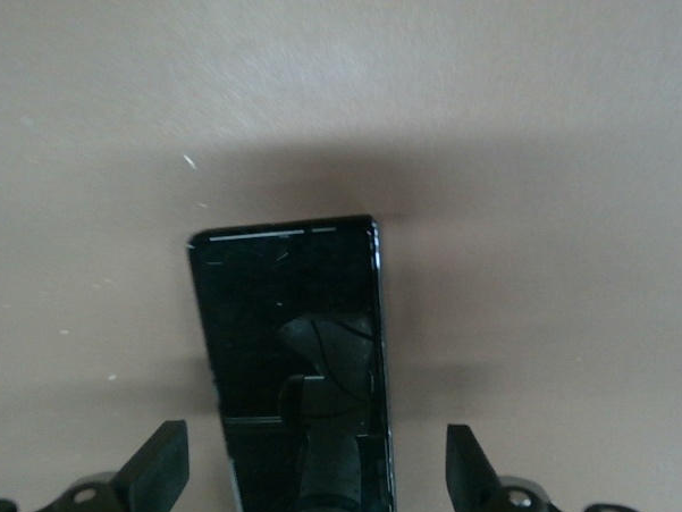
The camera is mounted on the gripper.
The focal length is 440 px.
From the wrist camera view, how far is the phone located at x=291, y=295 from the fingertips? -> about 5.4cm
